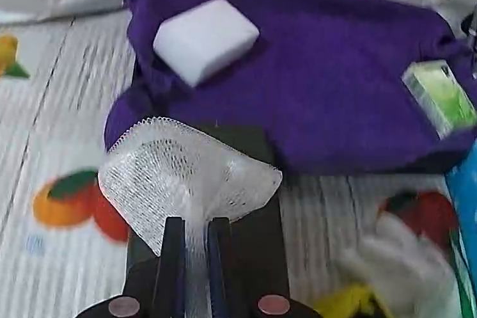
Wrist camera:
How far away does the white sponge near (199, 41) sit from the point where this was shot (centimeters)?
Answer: The camera is 30.3 cm from the white sponge near (199, 41).
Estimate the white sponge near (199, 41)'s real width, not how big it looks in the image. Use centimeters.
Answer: Just about 5.6 cm.
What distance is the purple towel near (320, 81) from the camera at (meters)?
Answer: The purple towel near (320, 81) sits about 0.340 m away.
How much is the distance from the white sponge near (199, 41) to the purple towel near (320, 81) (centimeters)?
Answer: Around 11.8 cm, point to point.
